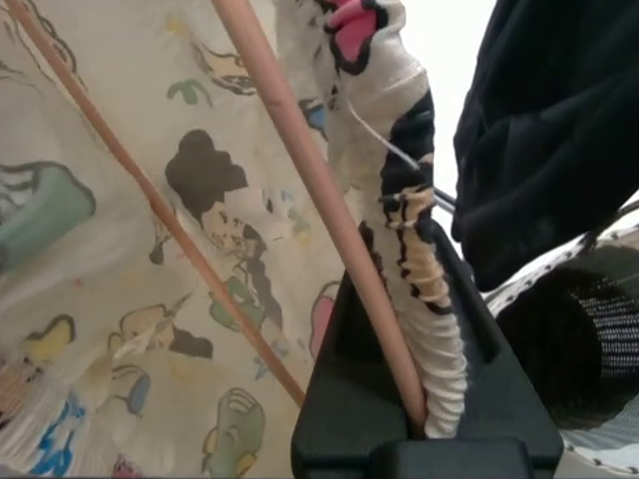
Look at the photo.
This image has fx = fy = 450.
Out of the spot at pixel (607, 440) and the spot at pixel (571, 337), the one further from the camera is the spot at pixel (571, 337).
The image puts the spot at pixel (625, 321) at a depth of 0.927m.
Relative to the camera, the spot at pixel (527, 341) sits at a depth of 0.991m.
